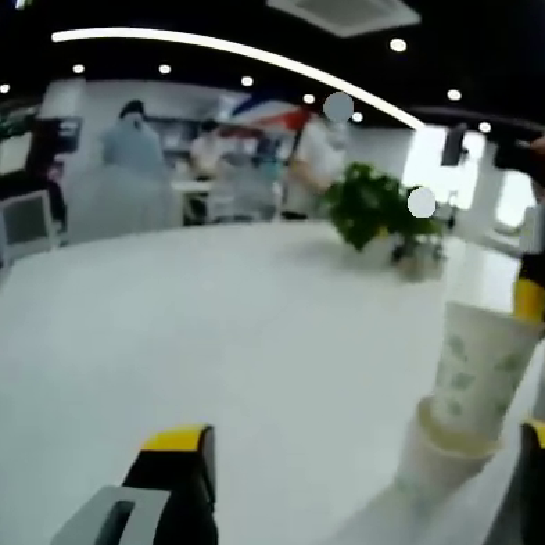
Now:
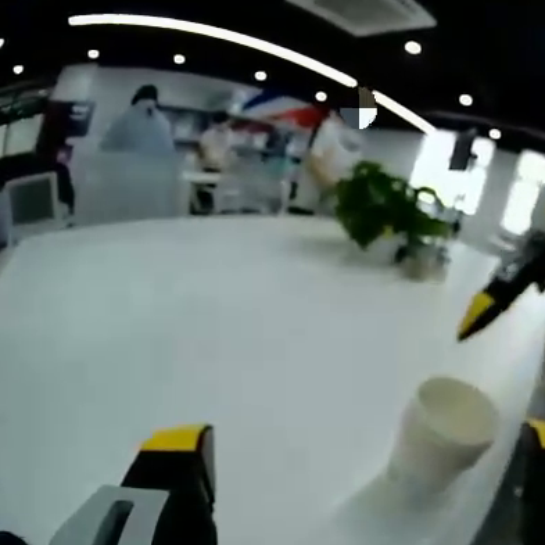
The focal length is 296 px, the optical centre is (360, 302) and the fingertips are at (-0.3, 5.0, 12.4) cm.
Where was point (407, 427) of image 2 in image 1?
[411, 439]
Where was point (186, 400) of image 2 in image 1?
[187, 411]
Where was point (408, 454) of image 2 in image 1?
[414, 464]
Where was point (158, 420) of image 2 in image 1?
[159, 426]
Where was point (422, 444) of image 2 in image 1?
[427, 455]
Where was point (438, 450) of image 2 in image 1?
[445, 460]
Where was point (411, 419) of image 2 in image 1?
[415, 431]
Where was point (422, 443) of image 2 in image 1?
[427, 454]
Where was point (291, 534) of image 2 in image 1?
out of view
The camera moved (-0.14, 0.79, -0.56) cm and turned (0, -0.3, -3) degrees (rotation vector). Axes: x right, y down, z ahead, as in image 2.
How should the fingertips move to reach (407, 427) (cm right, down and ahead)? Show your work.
In image 1: (411, 439)
Lens distortion: too large to triangulate
Depth by eye ≈ 20.5 cm
Right of the camera ≈ 3.5 cm
Down from the camera ≈ 9.4 cm
From the fingertips = (right, down, depth) - fingertips = (3.5, 9.4, 20.5) - (-0.3, 5.0, 12.4) = (3.8, 4.4, 8.1) cm
Between the fingers? no
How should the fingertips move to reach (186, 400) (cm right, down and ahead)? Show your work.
In image 1: (187, 411)
Lens distortion: too large to triangulate
Depth by eye ≈ 26.8 cm
Right of the camera ≈ -18.9 cm
Down from the camera ≈ 10.6 cm
From the fingertips = (right, down, depth) - fingertips = (-18.9, 10.6, 26.8) - (-0.3, 5.0, 12.4) = (-18.6, 5.6, 14.4) cm
Between the fingers? no
